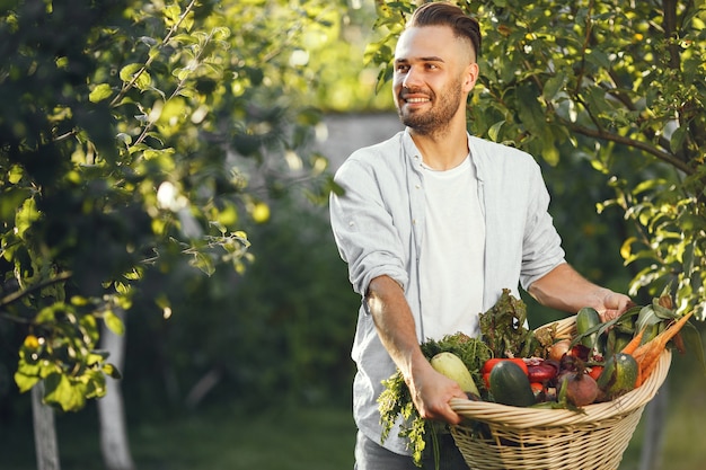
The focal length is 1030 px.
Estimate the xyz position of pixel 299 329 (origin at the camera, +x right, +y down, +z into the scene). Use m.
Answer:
(-0.37, 0.65, 7.07)

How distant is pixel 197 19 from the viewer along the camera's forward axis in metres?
2.55

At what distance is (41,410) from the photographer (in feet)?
12.5

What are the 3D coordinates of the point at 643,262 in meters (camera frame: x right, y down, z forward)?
(1.35, 0.13, 4.80)

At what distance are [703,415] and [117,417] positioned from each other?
389 cm

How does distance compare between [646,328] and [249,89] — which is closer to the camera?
[646,328]

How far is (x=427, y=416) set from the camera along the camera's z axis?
7.07 ft

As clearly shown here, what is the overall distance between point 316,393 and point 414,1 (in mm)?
4325

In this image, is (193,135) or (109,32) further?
(193,135)

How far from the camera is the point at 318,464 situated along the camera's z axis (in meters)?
6.01

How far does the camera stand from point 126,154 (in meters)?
2.28

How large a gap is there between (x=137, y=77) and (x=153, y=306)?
4.21m

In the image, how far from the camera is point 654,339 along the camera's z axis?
2348mm

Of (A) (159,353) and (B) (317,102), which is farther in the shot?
(B) (317,102)

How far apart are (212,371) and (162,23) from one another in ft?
13.4

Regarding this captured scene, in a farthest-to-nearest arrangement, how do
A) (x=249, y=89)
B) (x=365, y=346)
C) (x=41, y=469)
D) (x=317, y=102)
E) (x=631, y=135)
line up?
(x=317, y=102) → (x=249, y=89) → (x=41, y=469) → (x=631, y=135) → (x=365, y=346)

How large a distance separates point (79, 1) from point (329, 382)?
5900mm

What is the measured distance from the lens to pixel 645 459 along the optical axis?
15.9 ft

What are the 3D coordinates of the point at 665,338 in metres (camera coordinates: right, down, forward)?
(0.72, 0.24, 2.38)

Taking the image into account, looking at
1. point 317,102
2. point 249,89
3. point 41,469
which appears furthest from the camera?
point 317,102

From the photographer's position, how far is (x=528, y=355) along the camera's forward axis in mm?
2547

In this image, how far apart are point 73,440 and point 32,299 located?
14.6 ft

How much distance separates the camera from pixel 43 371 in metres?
1.98
